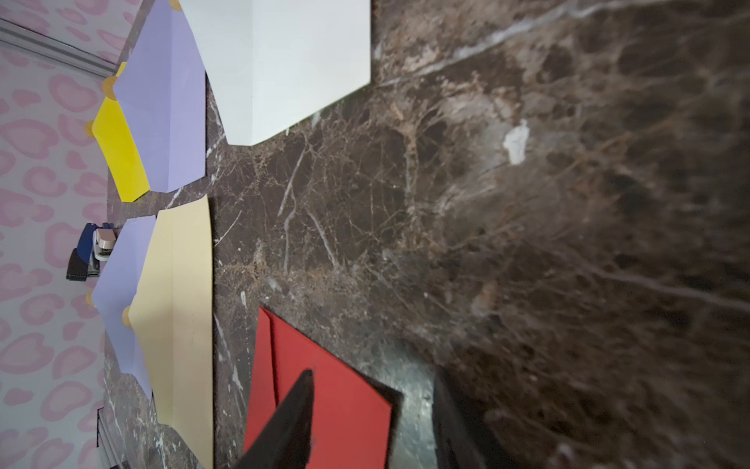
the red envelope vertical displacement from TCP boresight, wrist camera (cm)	3.7 down
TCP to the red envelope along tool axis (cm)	1.5
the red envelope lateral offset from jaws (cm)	1.1 left
